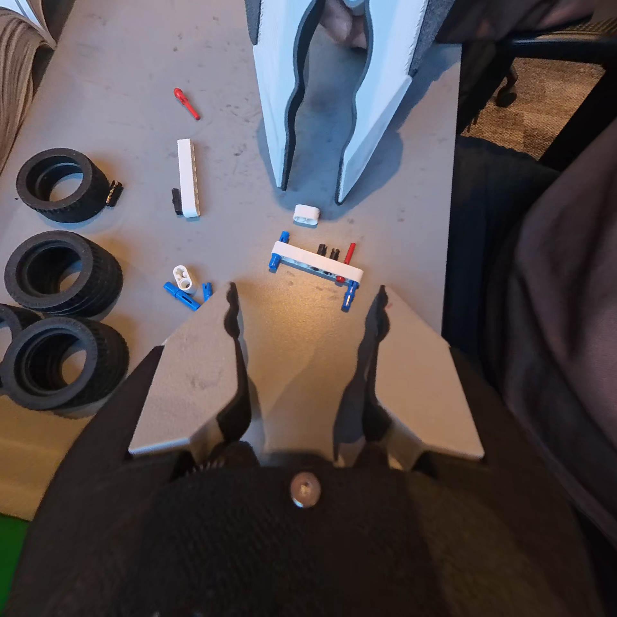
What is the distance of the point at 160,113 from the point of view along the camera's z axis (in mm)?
178

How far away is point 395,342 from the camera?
0.299 feet

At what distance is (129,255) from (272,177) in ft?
0.330

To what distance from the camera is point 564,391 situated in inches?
7.37

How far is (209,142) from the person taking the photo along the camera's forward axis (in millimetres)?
175

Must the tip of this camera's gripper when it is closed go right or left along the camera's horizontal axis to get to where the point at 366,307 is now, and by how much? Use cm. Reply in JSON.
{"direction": "right", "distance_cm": 3.4}

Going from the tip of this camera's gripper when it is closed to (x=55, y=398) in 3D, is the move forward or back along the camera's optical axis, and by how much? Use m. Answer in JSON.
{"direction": "back", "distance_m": 0.039}

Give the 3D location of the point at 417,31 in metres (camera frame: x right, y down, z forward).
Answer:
(0.047, -0.119, 0.112)

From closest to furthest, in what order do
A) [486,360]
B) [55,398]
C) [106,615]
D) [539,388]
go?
[106,615]
[55,398]
[539,388]
[486,360]

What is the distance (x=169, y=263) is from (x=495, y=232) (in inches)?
11.82

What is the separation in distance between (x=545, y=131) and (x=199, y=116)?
1.471 m

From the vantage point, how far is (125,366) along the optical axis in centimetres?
13.8

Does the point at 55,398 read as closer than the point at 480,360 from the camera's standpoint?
Yes

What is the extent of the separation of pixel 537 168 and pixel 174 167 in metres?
0.369

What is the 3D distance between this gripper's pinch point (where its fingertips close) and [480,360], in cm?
20.5

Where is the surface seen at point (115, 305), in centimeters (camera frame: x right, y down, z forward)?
(-11.0, -0.2, 14.8)

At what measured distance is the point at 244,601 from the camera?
38mm

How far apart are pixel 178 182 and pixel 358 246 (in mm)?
123

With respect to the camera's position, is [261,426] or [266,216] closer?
[261,426]

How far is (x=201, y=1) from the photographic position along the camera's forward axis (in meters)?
0.204

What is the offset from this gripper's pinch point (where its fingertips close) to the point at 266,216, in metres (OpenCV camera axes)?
(-0.027, -0.043, 0.012)

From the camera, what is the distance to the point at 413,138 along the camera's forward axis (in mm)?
182

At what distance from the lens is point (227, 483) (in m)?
0.051

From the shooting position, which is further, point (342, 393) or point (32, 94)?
point (32, 94)

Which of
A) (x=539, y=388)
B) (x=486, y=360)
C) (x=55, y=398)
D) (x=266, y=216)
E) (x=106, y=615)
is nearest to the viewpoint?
(x=106, y=615)

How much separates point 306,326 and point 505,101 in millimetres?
1470

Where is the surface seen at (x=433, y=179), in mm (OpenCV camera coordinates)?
(84, -87, 175)
